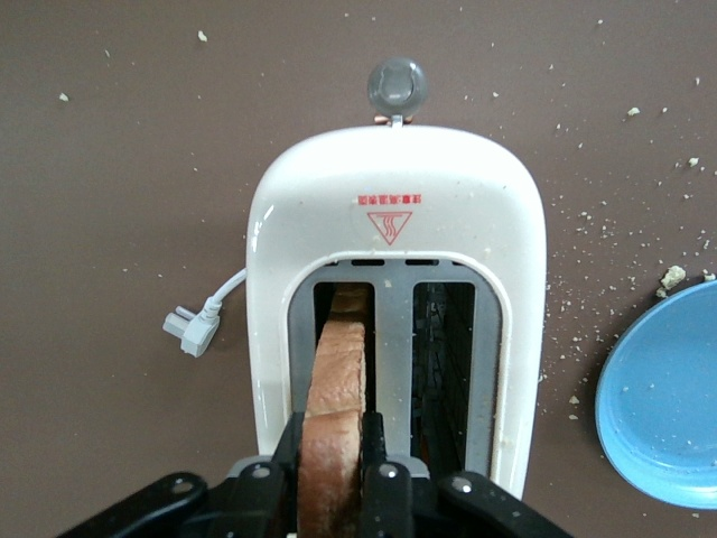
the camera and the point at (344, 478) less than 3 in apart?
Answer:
no
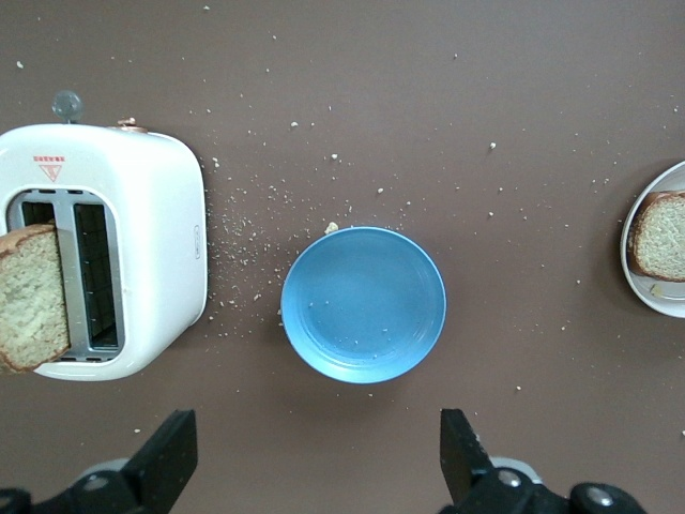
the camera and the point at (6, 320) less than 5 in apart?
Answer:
no
